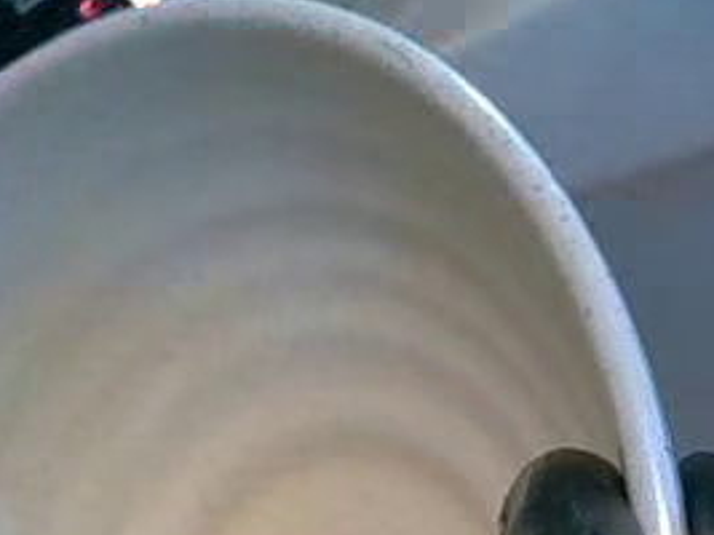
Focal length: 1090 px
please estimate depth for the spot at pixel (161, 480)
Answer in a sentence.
Along the camera's viewing axis, the spot at pixel (161, 480) is 16.9 centimeters out.

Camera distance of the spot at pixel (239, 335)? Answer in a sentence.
The camera depth at the spot at pixel (239, 335) is 15.9 centimeters.

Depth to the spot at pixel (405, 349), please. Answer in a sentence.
The distance between the lens and the spot at pixel (405, 349) is 14.1 centimeters.

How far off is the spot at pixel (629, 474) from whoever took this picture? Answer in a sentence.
Along the camera's viewing axis, the spot at pixel (629, 474) is 7.8 centimeters out.

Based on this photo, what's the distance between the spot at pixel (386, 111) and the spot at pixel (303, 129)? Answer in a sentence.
The actual distance between the spot at pixel (386, 111) and the spot at pixel (303, 129) is close to 1.9 centimeters.

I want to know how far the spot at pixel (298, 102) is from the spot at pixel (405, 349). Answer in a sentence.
The segment joining the spot at pixel (298, 102) and the spot at pixel (405, 349) has a length of 3.3 centimeters.

